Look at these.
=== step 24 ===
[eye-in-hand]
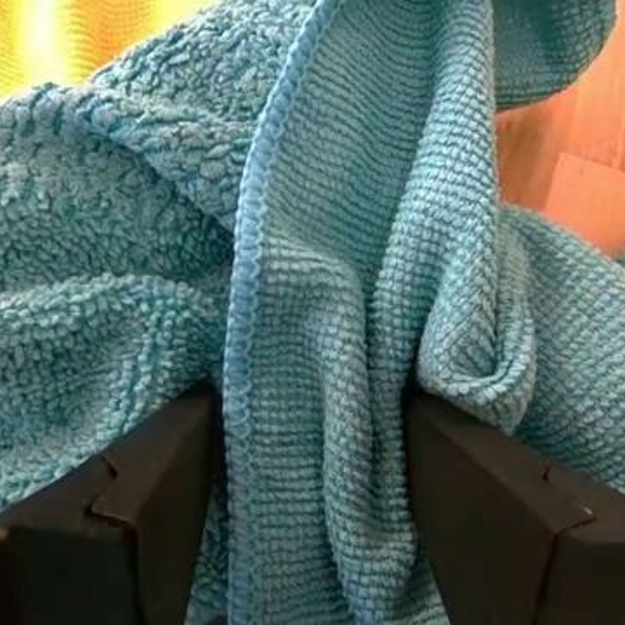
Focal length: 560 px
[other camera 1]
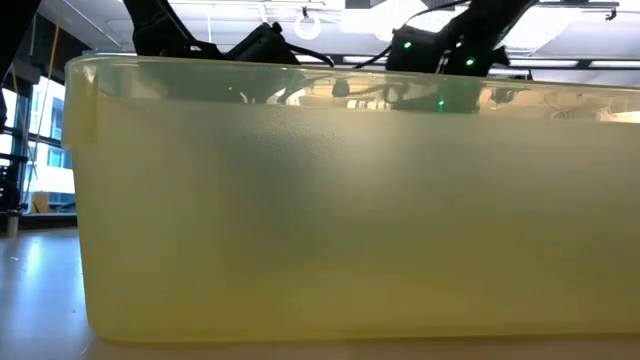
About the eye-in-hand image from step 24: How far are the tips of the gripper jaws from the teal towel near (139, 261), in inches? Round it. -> About 2 inches.
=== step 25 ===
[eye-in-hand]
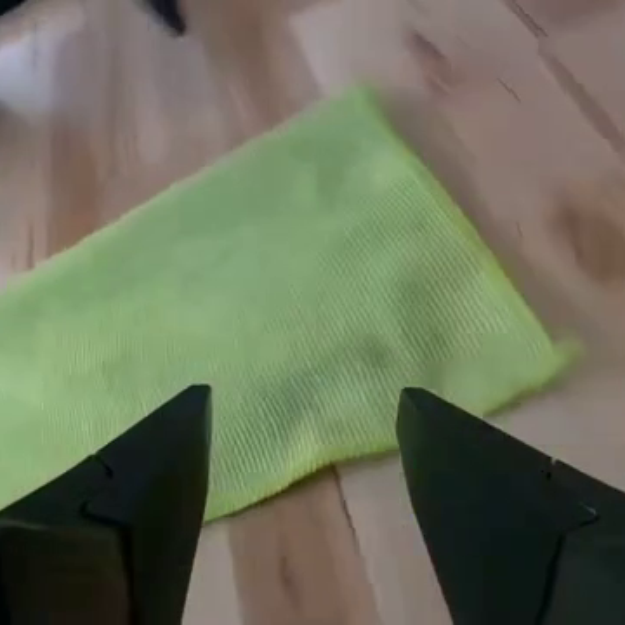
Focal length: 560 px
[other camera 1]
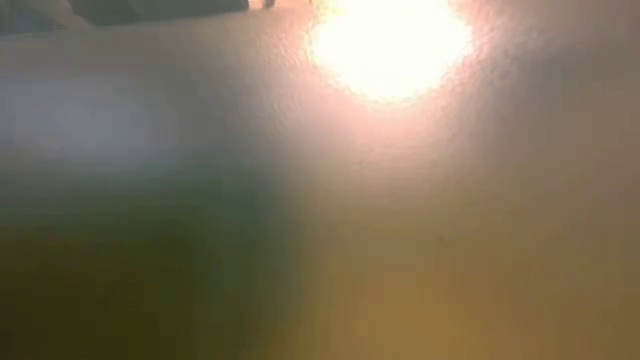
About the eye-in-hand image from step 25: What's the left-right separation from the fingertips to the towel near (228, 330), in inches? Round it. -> Left by 1 inch.
